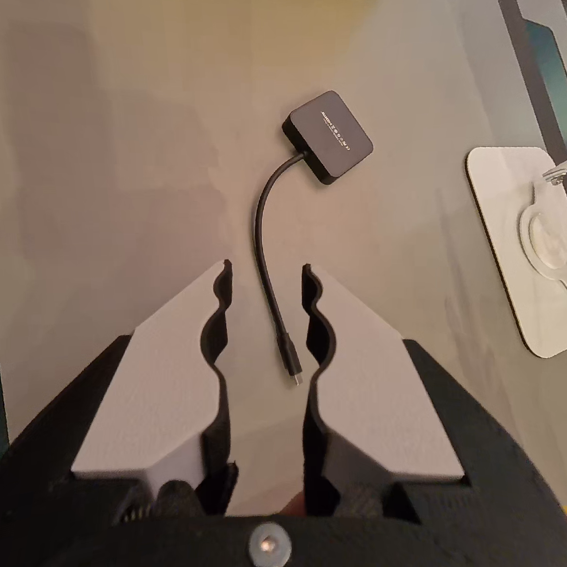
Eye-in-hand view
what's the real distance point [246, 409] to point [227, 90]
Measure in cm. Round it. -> 23 cm
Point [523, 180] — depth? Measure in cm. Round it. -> 42 cm
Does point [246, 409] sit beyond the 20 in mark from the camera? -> no
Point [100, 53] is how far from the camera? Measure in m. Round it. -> 0.23 m
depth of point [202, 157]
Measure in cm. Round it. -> 25 cm
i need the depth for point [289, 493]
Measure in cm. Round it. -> 22 cm
